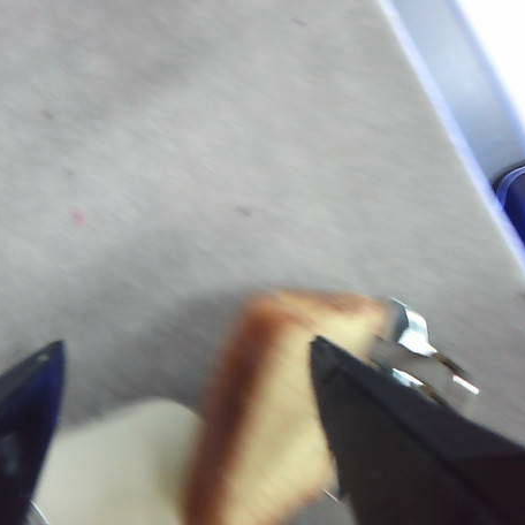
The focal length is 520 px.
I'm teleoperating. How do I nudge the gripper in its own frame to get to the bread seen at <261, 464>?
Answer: right by 2.9 cm / down by 7.7 cm / forward by 4.5 cm
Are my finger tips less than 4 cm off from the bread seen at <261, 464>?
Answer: nope
